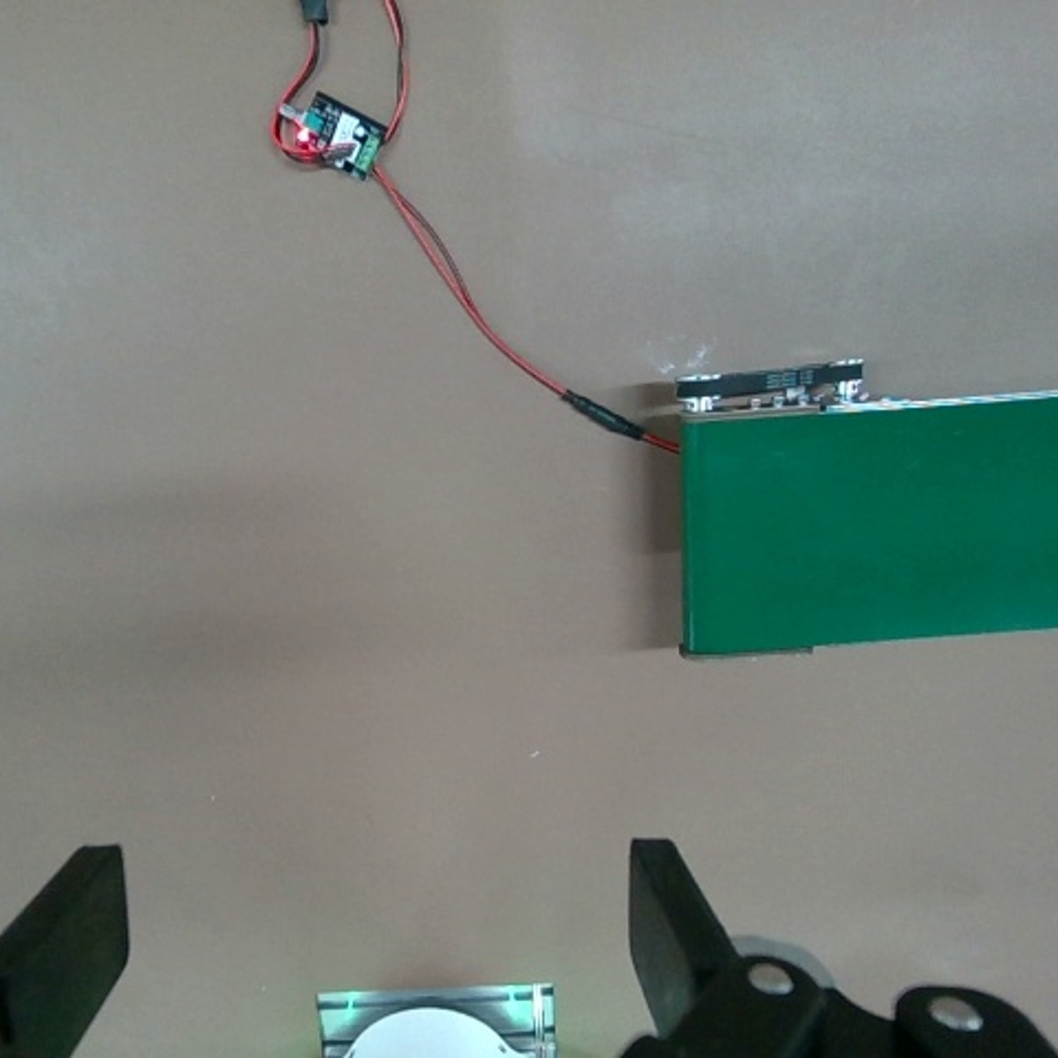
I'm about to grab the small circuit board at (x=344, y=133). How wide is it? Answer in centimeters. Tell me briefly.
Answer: The small circuit board at (x=344, y=133): about 3.4 centimeters.
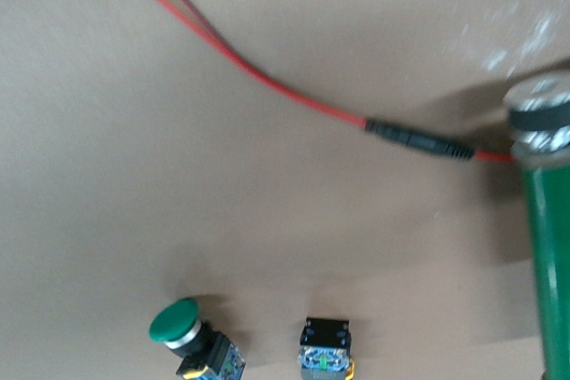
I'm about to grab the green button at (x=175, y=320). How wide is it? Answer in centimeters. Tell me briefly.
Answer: The green button at (x=175, y=320): about 3.8 centimeters.
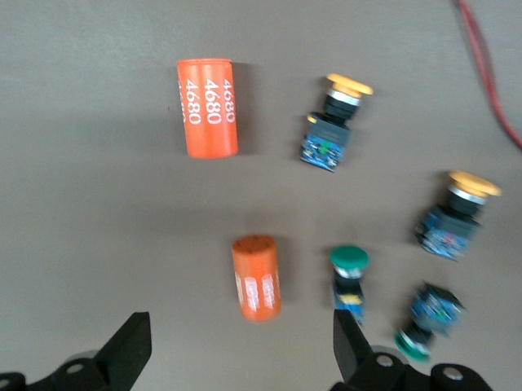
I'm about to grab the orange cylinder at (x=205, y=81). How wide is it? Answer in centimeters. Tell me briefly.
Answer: The orange cylinder at (x=205, y=81): about 4.5 centimeters.
